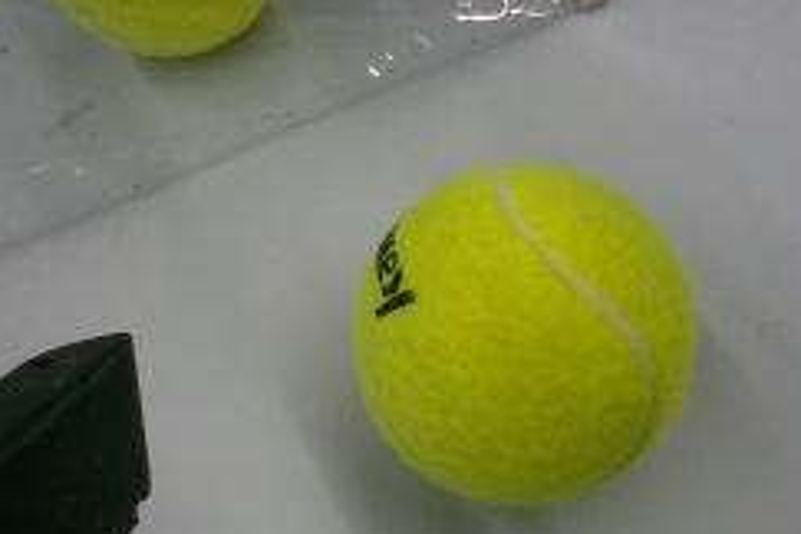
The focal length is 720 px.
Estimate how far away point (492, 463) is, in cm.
11.9
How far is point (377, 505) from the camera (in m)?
0.16
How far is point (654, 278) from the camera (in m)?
0.12
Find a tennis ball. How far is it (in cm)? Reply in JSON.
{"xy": [525, 331], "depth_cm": 11.2}
